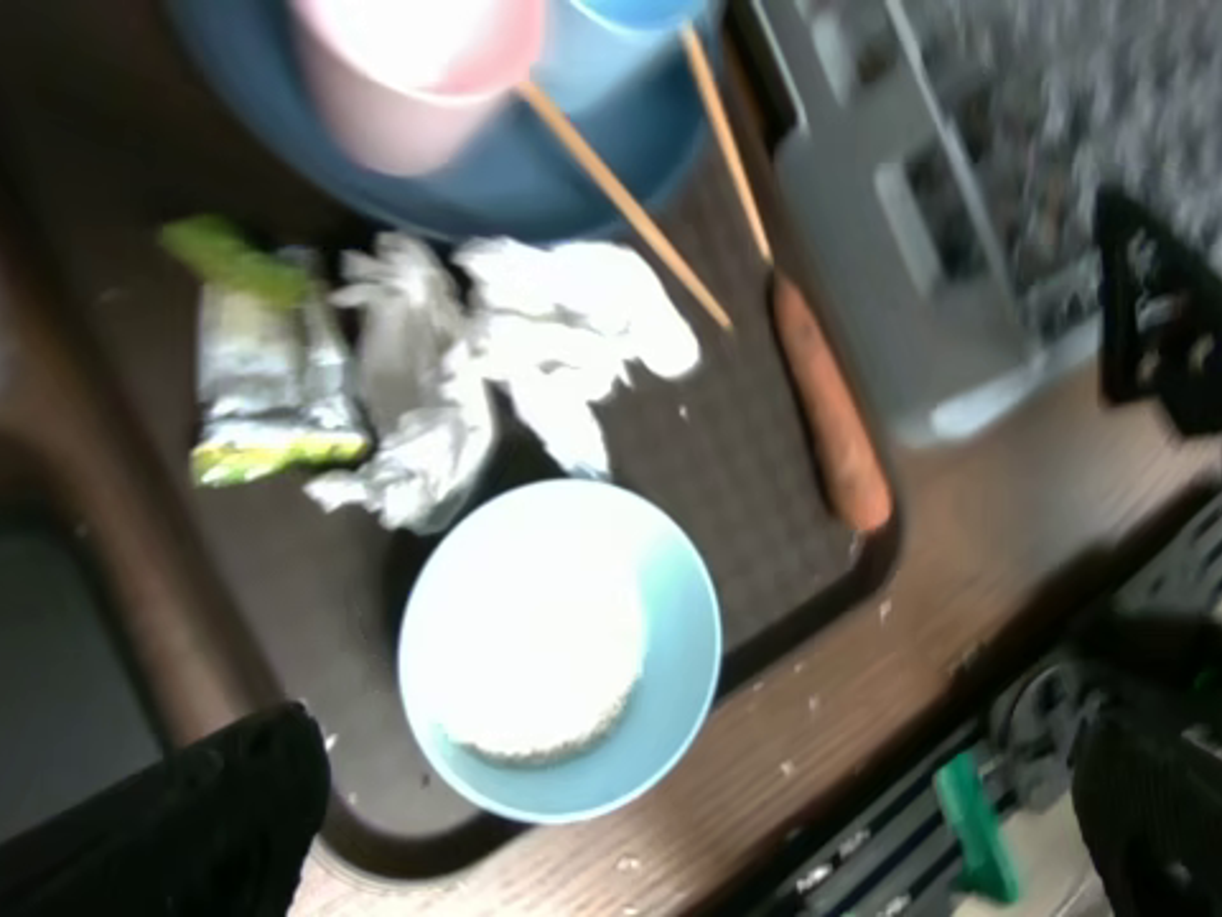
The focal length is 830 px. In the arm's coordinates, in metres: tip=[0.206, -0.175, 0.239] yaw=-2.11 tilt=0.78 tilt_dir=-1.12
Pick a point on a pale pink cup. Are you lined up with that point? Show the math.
Pale pink cup: pixel (418, 64)
Spot straight below the gripper: (378, 645)
Error right in the image ≈ -0.014 m (as if seen from straight overhead; perspective puts the point's pixel right of the landing spot)
Error up in the image ≈ 0.183 m
Image right, in the arm's axes = (cos(yaw), sin(yaw)) = (cos(-2.11), sin(-2.11)) = (-0.513, -0.858)
Image up, in the arm's axes = (-sin(yaw), cos(yaw)) = (0.858, -0.513)
Move = error right * image right + error up * image up = -0.014 * (-0.513, -0.858) + 0.183 * (0.858, -0.513) = (0.164, -0.082) m
New position = tip + move = (0.206, -0.175) + (0.164, -0.082) = (0.370, -0.257) m
Distance to move = sqrt(0.164^2 + (-0.082)^2) = 0.183 m
Lined up (within 0.02 m)? 0.183 >= 0.02, so no
